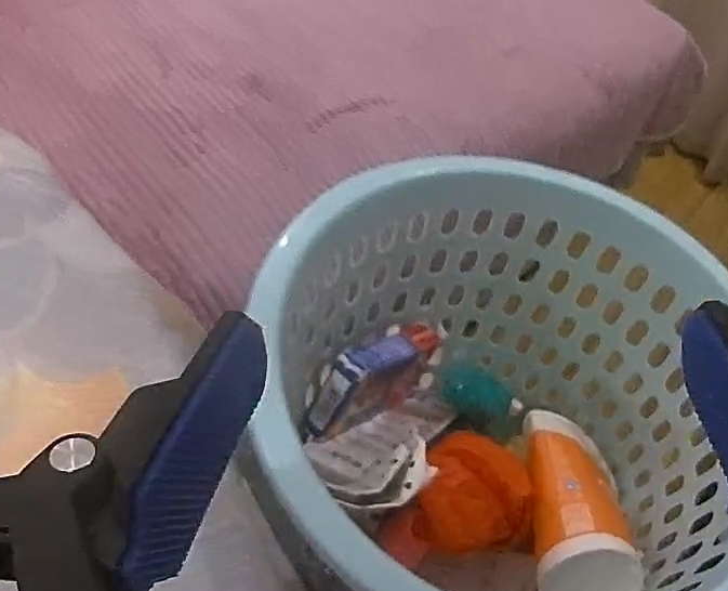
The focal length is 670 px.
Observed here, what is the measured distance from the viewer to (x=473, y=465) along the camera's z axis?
0.32m

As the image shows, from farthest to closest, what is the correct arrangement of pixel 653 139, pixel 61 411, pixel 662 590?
pixel 653 139, pixel 662 590, pixel 61 411

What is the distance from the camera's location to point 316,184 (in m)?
0.58

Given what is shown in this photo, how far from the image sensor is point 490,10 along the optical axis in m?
0.88

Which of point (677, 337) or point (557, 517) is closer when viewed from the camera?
point (557, 517)

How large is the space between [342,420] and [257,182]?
0.828 ft

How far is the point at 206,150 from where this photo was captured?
1.879 ft

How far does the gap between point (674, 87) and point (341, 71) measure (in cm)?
74.0

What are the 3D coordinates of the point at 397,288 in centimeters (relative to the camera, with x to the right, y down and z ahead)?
(2.0, -0.4, 39.6)

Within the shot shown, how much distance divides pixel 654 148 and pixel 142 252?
113.5 cm

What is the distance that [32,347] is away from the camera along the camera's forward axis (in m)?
0.22

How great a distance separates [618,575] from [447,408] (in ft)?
0.59

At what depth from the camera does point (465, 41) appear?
0.80m

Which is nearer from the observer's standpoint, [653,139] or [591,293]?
[591,293]

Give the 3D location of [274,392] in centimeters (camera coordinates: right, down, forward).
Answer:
(-3.4, 3.6, 24.5)

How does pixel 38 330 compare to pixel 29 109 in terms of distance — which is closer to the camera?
pixel 38 330

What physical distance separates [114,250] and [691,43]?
1168mm

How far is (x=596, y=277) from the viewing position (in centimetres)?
38.7

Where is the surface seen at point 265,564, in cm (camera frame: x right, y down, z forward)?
(-3.4, 8.8, 20.3)

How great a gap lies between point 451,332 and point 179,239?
0.22m

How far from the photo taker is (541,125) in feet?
2.45

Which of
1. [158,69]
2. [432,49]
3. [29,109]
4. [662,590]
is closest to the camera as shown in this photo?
[662,590]

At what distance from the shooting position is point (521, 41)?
83.5 centimetres
